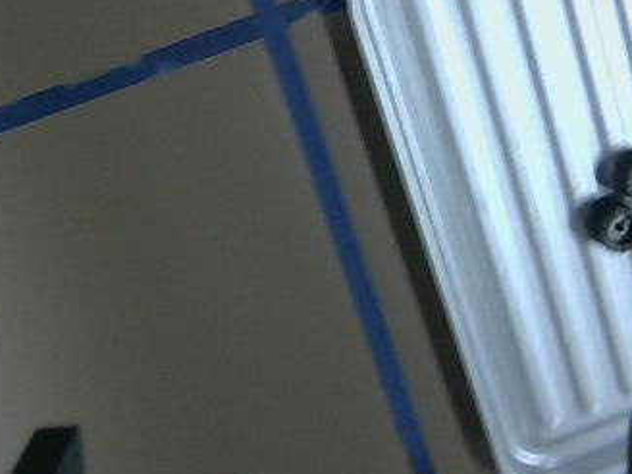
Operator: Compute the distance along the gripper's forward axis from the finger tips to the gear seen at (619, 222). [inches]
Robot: 8.3 in
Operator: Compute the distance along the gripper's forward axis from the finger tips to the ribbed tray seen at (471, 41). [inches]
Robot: 7.8 in
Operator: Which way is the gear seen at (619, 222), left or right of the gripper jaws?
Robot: Right
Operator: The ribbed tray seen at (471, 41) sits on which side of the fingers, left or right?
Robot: Right
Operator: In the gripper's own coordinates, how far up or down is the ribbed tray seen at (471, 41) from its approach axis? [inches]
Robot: Up: 2.7 in
